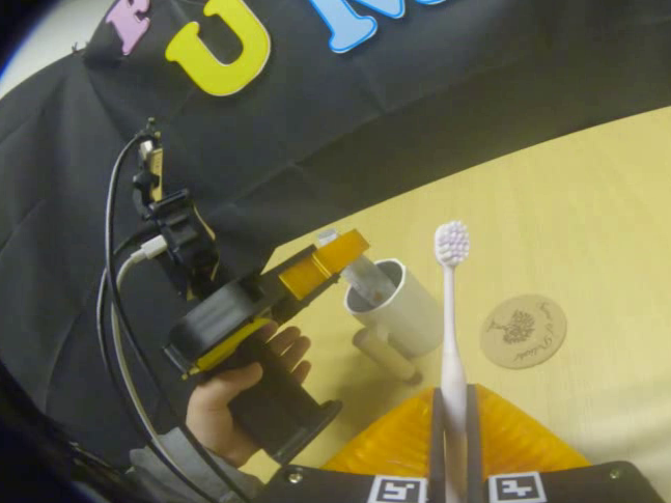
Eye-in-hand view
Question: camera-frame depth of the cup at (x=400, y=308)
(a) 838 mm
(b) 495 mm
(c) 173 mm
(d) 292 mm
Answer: d

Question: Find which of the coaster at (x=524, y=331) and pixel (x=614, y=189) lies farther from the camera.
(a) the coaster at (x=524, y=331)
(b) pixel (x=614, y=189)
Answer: b

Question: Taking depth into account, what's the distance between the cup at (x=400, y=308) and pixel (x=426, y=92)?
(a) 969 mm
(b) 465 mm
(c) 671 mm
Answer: b

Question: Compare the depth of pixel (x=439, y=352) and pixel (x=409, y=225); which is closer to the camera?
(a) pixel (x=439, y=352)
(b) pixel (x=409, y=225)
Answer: a

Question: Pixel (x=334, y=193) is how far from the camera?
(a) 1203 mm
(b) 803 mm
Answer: b

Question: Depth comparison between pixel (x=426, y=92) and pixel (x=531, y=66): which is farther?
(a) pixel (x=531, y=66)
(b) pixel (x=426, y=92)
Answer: b

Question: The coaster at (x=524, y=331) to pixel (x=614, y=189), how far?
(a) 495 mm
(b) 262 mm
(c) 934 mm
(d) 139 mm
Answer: b

